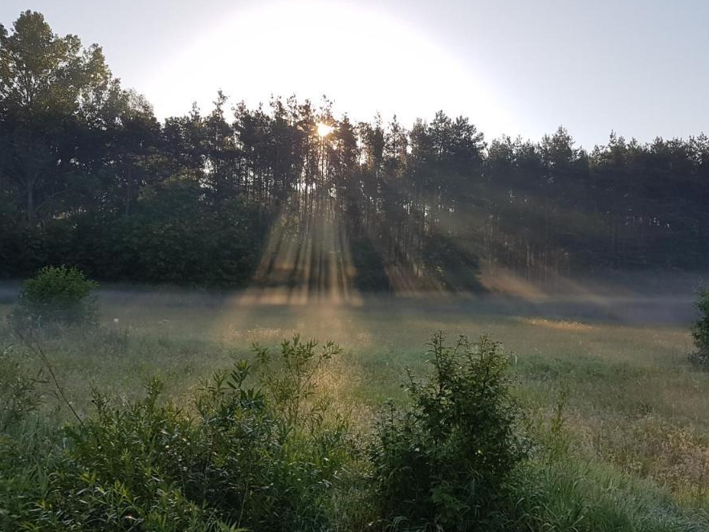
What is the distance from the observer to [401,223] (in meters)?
47.4

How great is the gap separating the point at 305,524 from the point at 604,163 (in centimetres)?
5294

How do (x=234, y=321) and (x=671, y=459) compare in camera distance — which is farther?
(x=234, y=321)

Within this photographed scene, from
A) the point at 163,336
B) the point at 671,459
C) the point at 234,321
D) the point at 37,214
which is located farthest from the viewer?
the point at 37,214

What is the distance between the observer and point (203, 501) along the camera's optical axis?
10.5 ft

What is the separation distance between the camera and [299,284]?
41735 mm

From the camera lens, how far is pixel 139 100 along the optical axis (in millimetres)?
51235

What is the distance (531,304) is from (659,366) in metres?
28.0

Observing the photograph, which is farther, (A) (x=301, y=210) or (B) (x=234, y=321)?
(A) (x=301, y=210)

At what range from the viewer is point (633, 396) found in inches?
384

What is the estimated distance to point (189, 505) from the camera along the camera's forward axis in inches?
116

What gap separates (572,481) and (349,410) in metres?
3.27

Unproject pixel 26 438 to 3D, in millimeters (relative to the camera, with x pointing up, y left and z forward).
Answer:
(-1256, 2376, 4635)

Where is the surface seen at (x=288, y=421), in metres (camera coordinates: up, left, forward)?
(-1.18, 0.50, 4.70)

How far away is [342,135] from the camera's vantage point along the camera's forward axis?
47607 millimetres

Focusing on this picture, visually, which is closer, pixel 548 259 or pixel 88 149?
pixel 88 149

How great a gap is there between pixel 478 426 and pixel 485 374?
345mm

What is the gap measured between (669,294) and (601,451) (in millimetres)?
46761

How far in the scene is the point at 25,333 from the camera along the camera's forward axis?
1371cm

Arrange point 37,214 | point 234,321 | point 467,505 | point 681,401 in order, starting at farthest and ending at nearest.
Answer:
point 37,214, point 234,321, point 681,401, point 467,505

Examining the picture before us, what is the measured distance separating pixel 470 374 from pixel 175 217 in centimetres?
3908

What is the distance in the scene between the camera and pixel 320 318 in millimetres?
27542

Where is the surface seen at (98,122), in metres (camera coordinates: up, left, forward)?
(9.73, 17.33, 43.43)
